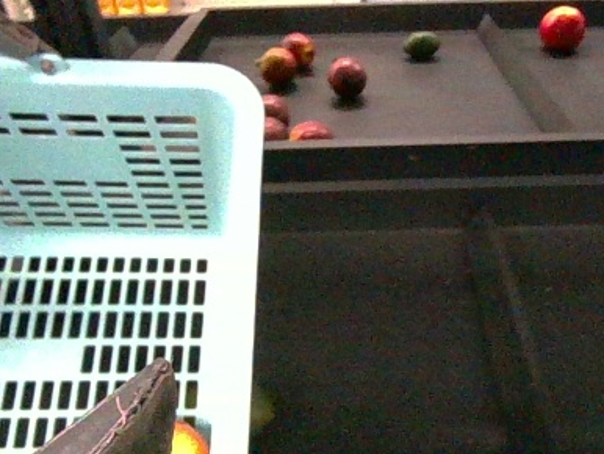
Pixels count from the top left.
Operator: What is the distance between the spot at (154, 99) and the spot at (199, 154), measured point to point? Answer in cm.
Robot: Somewhere around 5.3 cm.
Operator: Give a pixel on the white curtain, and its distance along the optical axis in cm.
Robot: I can't tell, because I don't see any white curtain.
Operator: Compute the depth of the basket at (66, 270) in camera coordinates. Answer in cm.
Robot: Estimated at 53.4 cm.
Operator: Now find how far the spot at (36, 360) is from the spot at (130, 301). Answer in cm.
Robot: roughly 8.0 cm
